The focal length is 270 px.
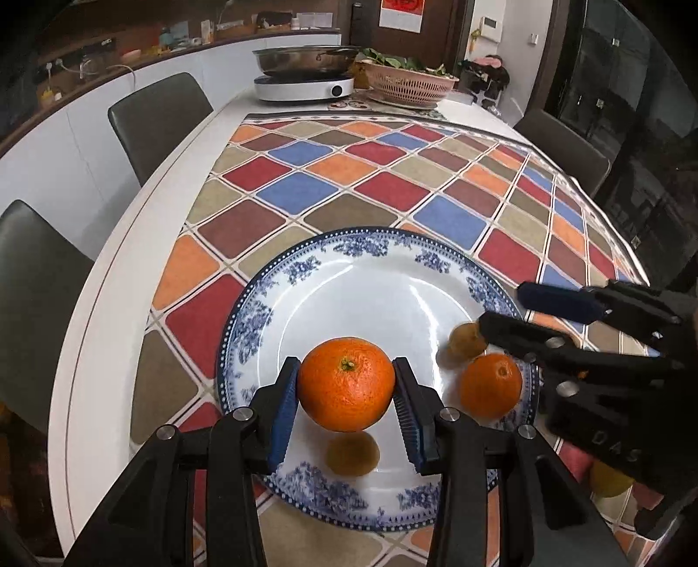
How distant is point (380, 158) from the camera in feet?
1.092

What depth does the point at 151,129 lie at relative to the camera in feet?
1.410

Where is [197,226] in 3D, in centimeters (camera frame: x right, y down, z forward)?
(-15.1, -7.2, 23.7)

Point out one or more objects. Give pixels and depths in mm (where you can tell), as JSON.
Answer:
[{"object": "checkered tablecloth", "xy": [393, 183], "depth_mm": 294}, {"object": "blue-and-white plate", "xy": [306, 271], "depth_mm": 198}, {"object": "small brownish fruit", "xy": [467, 343], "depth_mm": 160}, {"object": "steel pan", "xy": [306, 63]}]

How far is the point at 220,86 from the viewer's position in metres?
1.154

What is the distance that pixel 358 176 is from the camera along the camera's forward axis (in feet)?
0.977

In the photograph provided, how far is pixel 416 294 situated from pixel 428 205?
0.426 feet

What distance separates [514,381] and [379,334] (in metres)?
0.094

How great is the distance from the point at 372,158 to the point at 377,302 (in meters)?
0.239

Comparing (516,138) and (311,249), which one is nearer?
(311,249)

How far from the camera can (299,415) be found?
142mm

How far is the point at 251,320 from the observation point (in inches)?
6.66

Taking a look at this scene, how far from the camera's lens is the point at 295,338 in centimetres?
17.2

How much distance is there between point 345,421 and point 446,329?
0.116m

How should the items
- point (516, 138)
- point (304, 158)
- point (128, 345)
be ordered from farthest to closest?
point (516, 138) → point (304, 158) → point (128, 345)

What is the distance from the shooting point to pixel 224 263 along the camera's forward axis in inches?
8.29

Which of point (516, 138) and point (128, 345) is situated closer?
point (128, 345)

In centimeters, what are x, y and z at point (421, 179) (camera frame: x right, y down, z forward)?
(9.5, -14.7, 30.5)
